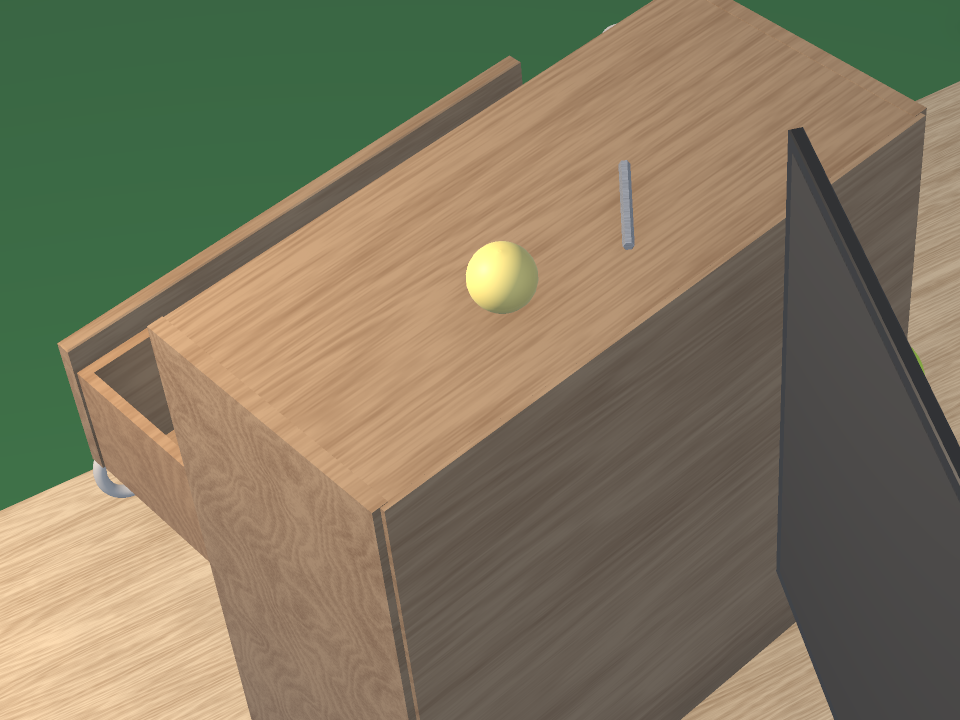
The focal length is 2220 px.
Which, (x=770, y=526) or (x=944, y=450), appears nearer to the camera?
(x=944, y=450)

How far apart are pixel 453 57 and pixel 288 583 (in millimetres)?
2273

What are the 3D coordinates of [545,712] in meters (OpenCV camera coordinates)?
(0.040, 0.217, 1.365)

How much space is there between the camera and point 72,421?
9.848ft

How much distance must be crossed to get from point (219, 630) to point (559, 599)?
14.68 inches

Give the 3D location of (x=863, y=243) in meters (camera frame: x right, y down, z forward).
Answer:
(0.231, -0.070, 1.339)

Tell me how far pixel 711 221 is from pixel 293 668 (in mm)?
384

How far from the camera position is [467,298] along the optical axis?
123.4cm

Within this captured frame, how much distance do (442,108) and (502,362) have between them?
16.47 inches

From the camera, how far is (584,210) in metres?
1.277

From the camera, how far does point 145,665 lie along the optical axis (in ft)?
5.164

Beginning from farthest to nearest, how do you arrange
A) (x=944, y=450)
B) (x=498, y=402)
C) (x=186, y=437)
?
(x=186, y=437)
(x=498, y=402)
(x=944, y=450)

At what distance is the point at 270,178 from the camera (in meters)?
3.317

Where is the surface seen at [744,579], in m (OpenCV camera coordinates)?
(0.174, 0.145, 1.463)

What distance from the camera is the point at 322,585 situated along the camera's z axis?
4.100 ft

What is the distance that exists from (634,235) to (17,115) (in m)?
2.374

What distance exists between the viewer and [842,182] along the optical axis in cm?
128.4

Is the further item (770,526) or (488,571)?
(770,526)

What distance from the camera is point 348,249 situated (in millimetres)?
1270

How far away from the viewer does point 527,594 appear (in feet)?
4.185

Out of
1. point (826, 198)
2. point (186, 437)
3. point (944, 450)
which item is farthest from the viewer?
point (186, 437)

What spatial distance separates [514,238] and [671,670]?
350mm
